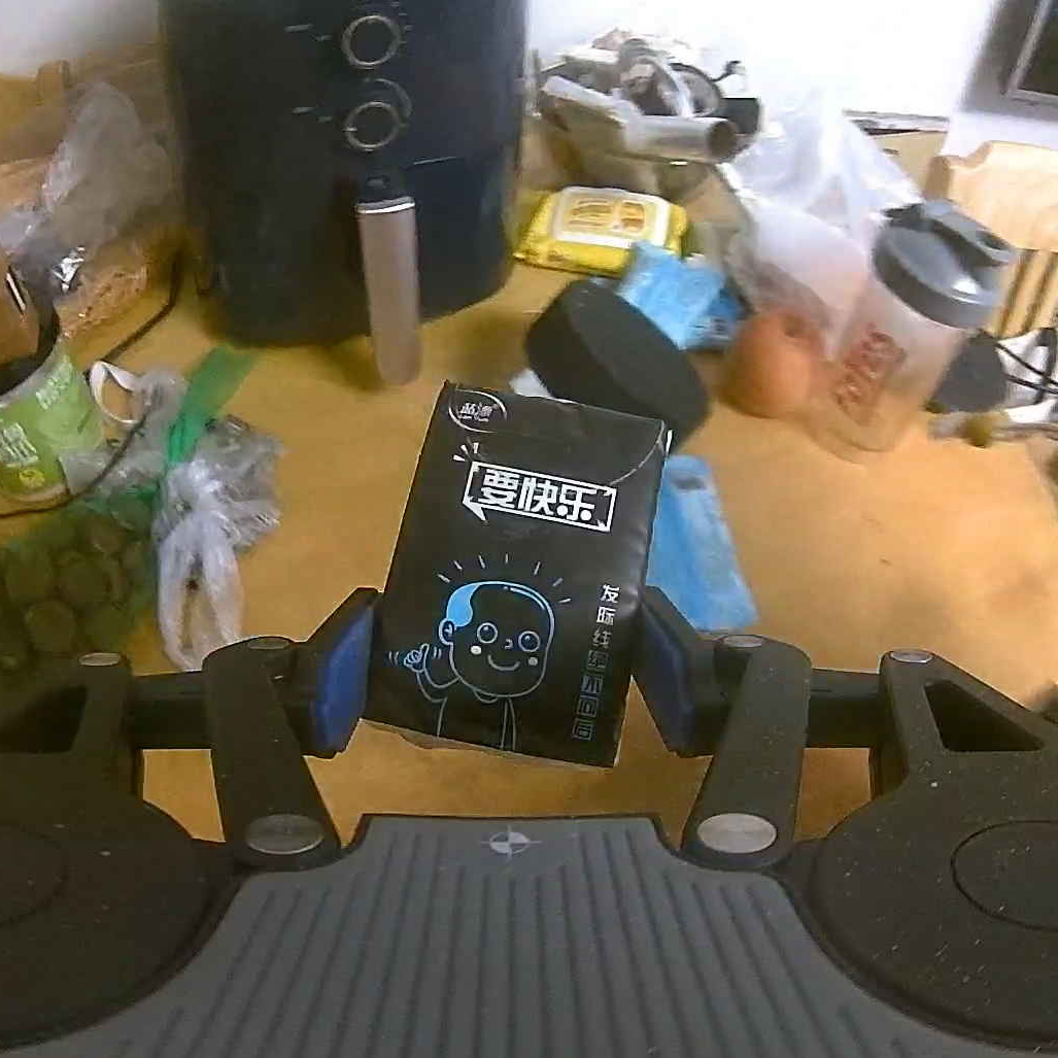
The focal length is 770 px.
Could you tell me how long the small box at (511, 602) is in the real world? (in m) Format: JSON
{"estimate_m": 0.063}

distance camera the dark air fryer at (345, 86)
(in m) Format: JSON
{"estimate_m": 0.393}

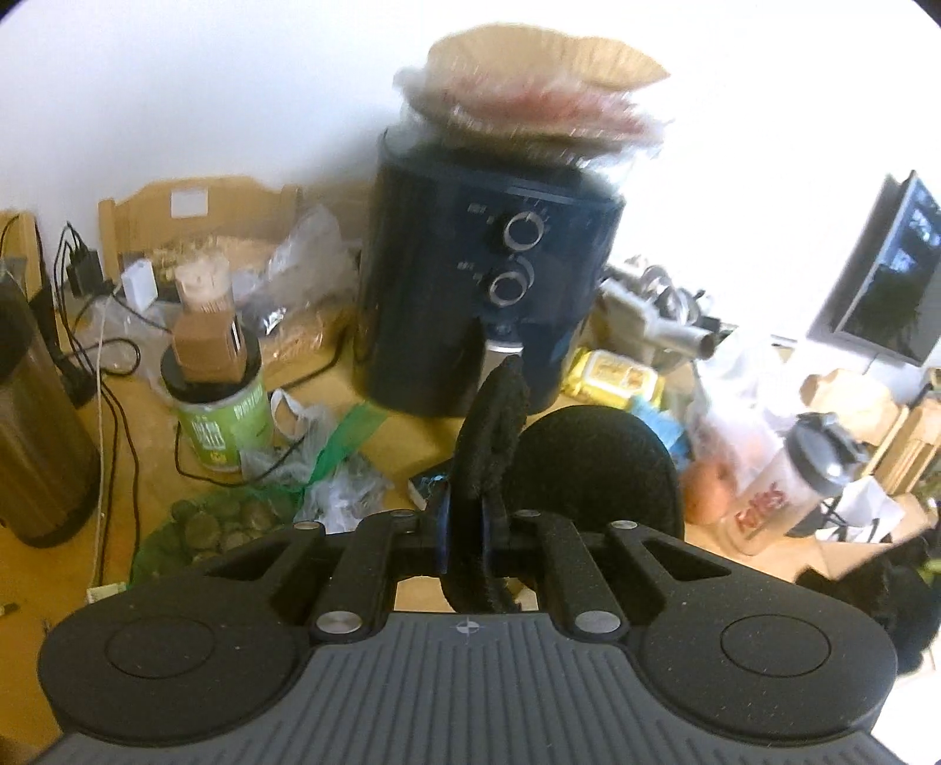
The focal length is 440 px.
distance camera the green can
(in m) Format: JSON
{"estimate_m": 0.335}

